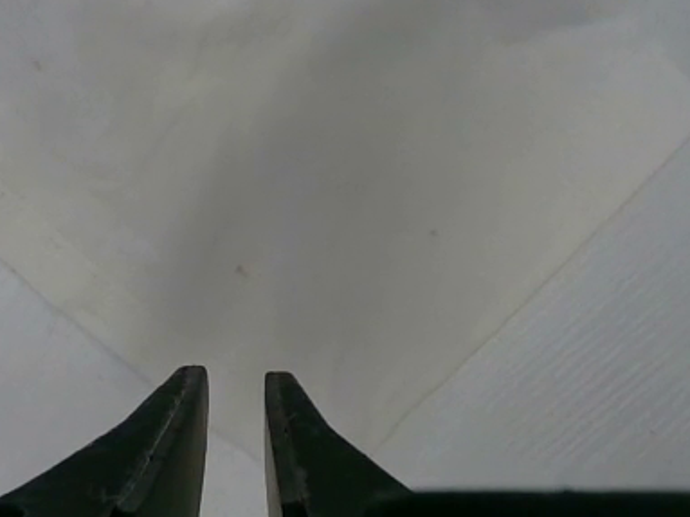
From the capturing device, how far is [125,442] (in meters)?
0.096

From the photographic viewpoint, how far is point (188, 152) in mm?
213

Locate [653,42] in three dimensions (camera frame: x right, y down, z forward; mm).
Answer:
(89, -62, 219)

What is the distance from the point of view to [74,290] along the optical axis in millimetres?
221

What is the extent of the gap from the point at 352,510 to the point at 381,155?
0.157 m

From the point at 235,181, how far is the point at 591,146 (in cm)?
10.9

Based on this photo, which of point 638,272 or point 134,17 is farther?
point 638,272

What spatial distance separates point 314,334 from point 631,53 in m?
0.127

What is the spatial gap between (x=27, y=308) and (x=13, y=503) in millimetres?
164

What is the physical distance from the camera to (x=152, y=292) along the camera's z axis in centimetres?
22.4

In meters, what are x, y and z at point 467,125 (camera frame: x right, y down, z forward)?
(0.036, -0.040, 0.220)

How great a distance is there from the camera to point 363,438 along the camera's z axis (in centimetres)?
24.6

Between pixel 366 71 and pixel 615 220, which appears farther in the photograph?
pixel 615 220

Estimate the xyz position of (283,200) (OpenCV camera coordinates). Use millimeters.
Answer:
(-19, -18, 220)

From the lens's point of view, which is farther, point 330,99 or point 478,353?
point 478,353

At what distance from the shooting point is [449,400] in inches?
9.64

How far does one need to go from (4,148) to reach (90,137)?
0.089 feet

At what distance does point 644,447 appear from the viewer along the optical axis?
0.257m

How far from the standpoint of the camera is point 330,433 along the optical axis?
0.104m

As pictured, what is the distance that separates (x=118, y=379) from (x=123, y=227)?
53mm

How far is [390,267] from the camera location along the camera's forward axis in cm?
23.0
